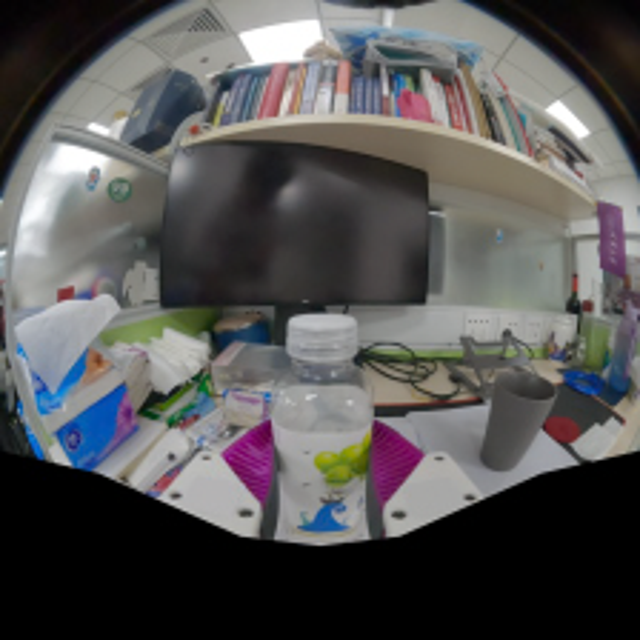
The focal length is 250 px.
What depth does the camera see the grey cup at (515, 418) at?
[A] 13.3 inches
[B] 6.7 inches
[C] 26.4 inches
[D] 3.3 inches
B
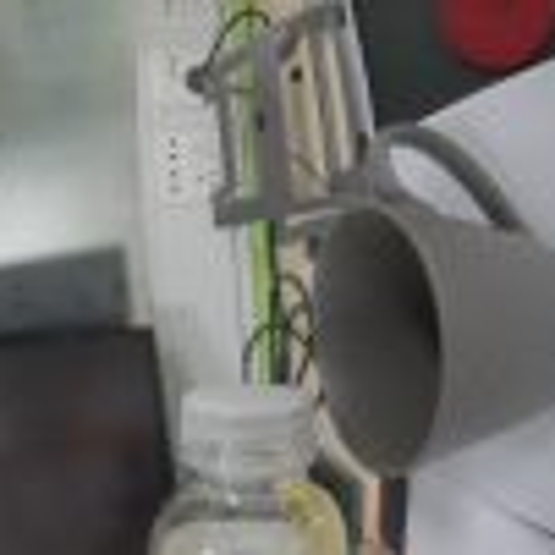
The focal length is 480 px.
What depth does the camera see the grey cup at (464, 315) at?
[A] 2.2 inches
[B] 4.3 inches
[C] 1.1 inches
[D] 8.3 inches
B
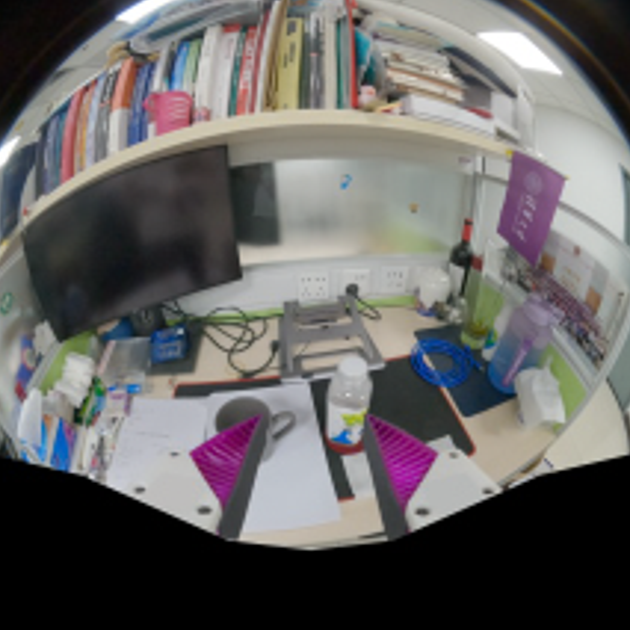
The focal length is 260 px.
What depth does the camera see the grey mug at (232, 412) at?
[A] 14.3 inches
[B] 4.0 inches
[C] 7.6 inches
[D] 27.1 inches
A
